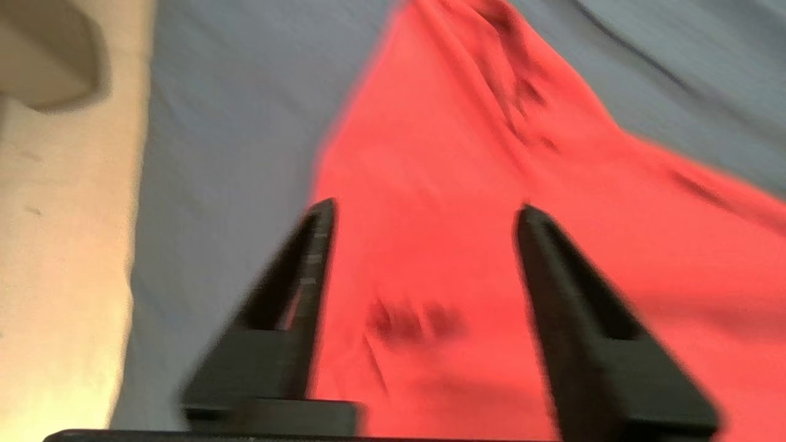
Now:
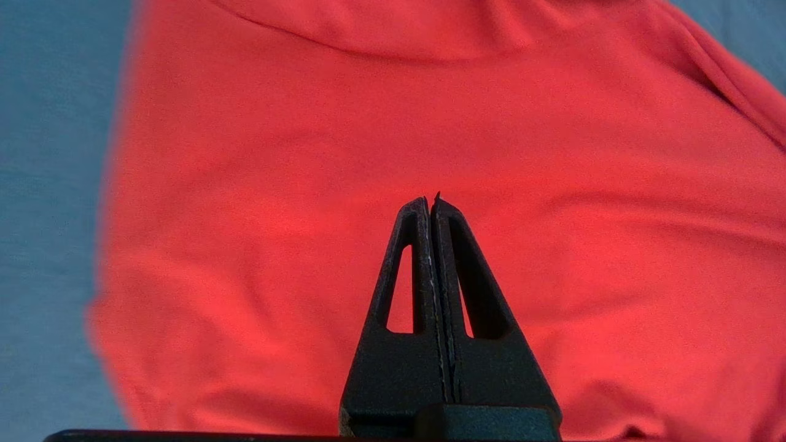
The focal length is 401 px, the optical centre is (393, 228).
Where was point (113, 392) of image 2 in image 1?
out of view
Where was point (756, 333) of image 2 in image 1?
out of view
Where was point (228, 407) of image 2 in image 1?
out of view
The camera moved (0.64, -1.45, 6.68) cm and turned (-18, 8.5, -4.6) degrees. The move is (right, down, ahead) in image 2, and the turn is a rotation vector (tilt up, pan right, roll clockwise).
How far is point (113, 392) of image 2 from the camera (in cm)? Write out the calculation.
Match in image 1: out of view, so can't triangulate
Estimated depth ≈ 19.7 cm
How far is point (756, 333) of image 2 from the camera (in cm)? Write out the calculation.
Match in image 1: out of view, so can't triangulate
Estimated depth ≈ 22.7 cm
